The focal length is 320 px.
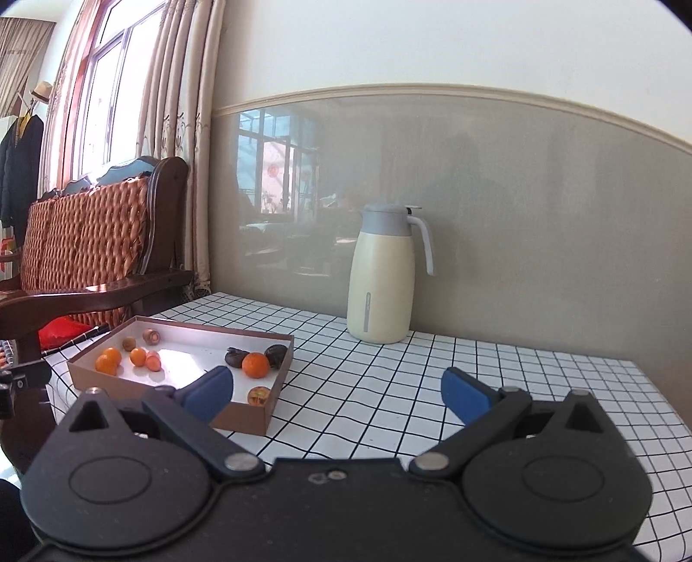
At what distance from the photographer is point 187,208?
0.858 m

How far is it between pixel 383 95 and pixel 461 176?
26.3 cm

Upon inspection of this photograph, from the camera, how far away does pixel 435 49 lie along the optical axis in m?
0.573

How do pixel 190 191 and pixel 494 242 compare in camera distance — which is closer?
pixel 494 242

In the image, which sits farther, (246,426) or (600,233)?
(600,233)

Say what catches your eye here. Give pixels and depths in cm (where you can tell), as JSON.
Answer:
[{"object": "grey wall", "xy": [541, 238], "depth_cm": 58.4}, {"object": "cream jug", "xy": [381, 281], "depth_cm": 60.2}, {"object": "table", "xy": [433, 389]}]

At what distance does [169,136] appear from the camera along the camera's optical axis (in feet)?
2.661

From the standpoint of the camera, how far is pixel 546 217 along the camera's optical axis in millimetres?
570

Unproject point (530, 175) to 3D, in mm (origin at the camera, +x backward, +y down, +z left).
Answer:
(-564, -250, -407)

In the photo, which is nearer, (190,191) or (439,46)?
(439,46)

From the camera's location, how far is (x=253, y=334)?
543 millimetres

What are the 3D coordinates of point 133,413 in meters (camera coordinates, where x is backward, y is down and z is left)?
(-0.072, 0.033, 0.057)

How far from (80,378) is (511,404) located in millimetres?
519

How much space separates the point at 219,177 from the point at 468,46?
769mm

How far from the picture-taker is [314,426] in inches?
15.08

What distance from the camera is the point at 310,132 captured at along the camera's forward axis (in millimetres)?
732

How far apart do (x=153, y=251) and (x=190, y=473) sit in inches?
34.94

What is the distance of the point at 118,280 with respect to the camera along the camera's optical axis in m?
0.700
